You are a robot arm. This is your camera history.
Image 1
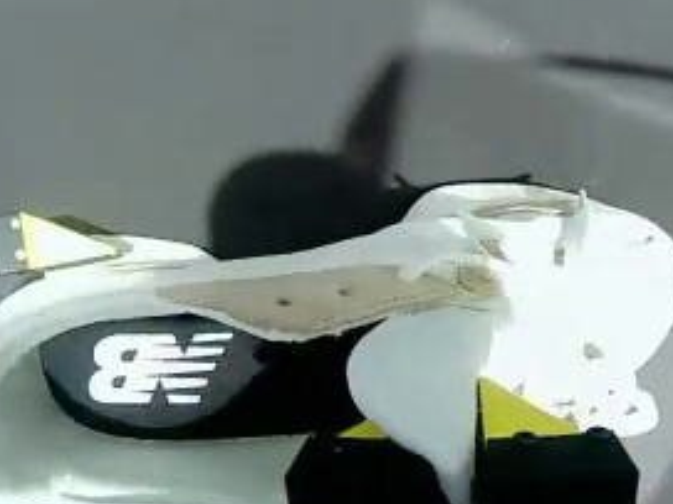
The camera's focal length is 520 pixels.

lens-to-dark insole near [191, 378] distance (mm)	188
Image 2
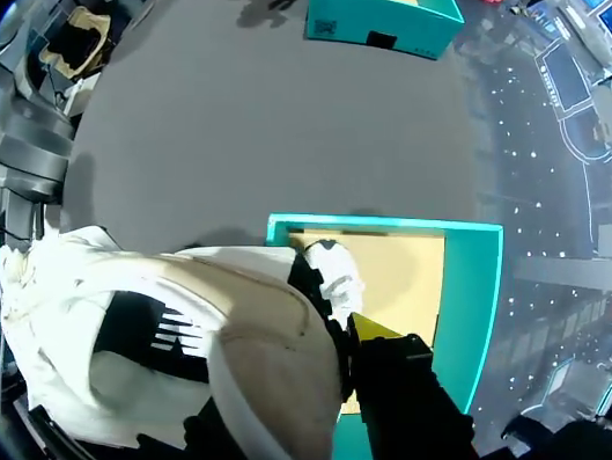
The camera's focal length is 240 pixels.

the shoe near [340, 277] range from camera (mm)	320
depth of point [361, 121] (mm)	399
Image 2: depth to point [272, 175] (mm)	396
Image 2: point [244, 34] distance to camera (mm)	411
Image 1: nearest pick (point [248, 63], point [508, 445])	point [508, 445]
